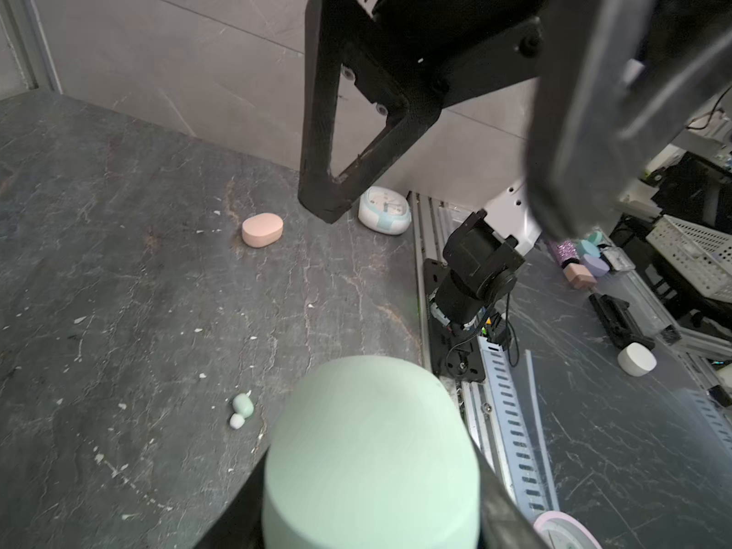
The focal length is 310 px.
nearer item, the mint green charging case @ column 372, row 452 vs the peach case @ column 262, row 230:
mint green charging case
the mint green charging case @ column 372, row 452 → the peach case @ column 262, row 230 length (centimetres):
41
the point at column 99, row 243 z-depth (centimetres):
37
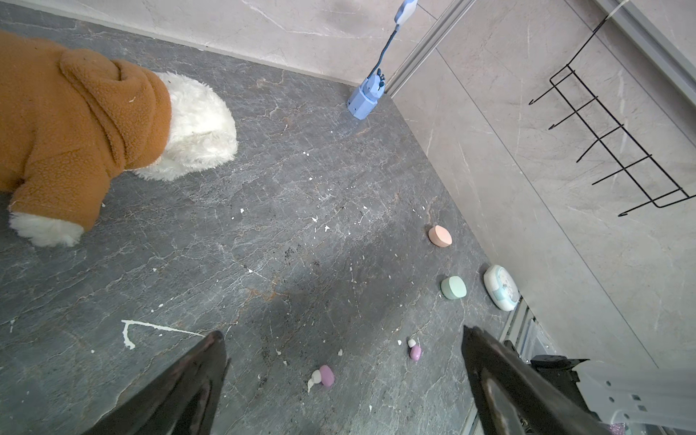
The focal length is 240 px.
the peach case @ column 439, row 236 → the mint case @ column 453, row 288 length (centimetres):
11
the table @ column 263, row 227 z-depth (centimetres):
34
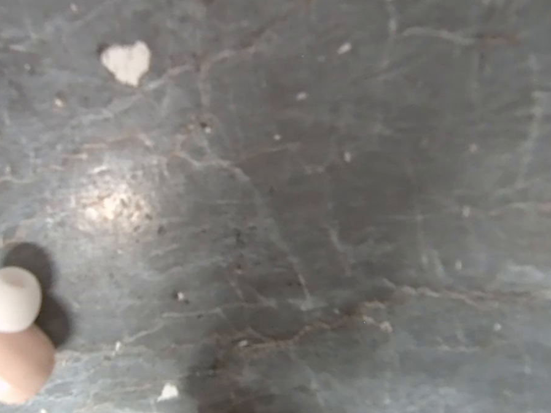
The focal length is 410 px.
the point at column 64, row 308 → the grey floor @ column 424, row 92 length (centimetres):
8
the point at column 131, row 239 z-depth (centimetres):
8
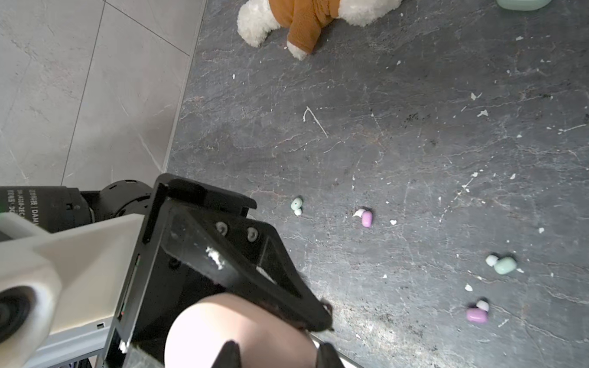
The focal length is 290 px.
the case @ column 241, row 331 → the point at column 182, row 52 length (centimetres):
80
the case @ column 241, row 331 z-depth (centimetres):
10
